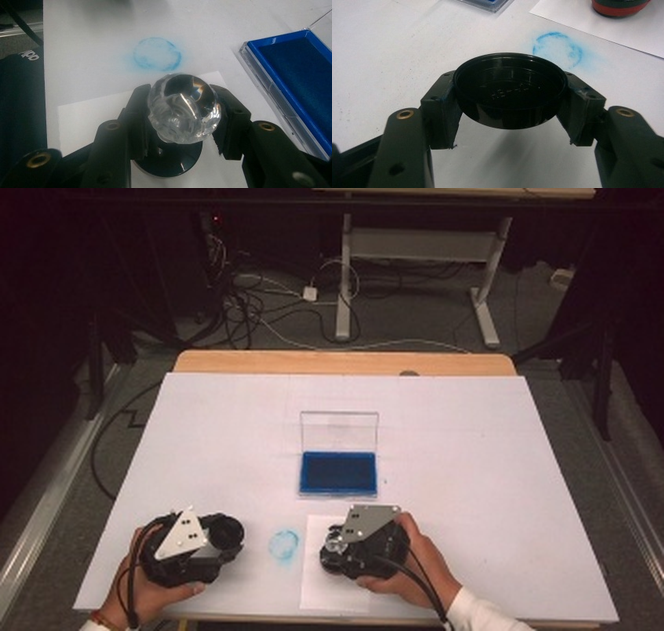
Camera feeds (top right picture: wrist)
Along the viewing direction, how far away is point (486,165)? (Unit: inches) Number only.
4.8
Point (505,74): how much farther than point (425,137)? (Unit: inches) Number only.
1.7
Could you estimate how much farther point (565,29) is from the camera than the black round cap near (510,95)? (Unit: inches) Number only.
2.9
